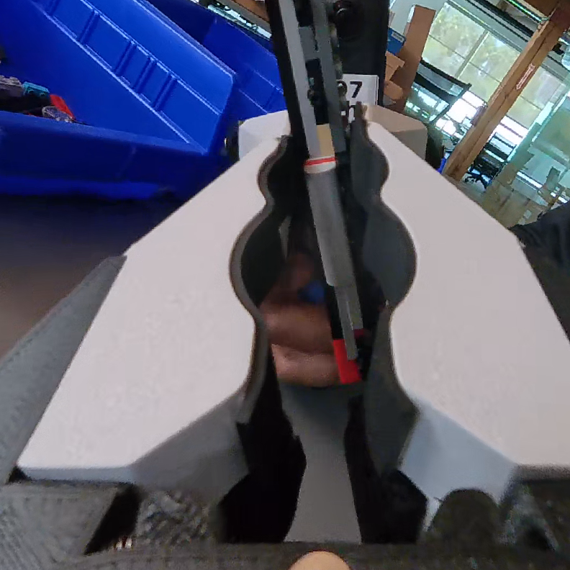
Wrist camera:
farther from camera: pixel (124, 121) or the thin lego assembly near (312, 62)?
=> Looks like pixel (124, 121).
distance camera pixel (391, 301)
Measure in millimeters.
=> The camera is 107 millimeters from pixel (391, 301).
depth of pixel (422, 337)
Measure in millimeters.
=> Approximately 80 millimeters.
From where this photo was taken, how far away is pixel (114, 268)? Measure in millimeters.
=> About 94 millimeters.
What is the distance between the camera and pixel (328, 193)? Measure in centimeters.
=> 13.8 centimeters or so.
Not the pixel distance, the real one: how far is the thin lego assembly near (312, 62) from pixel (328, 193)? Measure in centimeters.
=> My estimate is 3.2 centimeters.
